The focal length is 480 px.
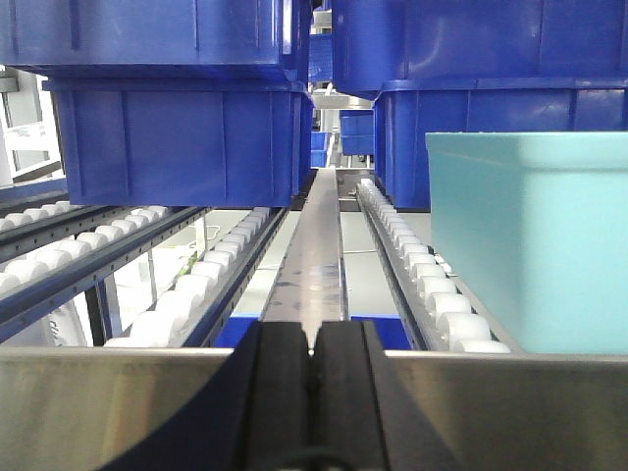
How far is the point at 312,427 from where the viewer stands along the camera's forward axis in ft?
0.26

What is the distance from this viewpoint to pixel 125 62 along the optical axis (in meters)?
0.54

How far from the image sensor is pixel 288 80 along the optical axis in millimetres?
621

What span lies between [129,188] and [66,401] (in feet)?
1.68

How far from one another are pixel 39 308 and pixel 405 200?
46.0 centimetres

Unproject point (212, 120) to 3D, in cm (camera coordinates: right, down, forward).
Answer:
(-11.8, -12.6, 64.8)

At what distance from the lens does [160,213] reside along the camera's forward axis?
26.20 inches

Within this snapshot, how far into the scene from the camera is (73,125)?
623 mm

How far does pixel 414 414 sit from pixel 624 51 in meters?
0.69

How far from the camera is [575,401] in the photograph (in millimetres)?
179

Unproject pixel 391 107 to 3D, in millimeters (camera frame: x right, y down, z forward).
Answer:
(119, -143, 647)

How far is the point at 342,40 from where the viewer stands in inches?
30.20

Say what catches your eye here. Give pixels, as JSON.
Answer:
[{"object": "flat steel strip", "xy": [319, 246]}]

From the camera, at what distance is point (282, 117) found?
0.65 m

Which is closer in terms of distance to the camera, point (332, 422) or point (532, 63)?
point (332, 422)

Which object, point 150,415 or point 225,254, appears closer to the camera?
point 150,415

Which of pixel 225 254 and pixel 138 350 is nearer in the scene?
pixel 138 350

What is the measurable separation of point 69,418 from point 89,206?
1.933 feet
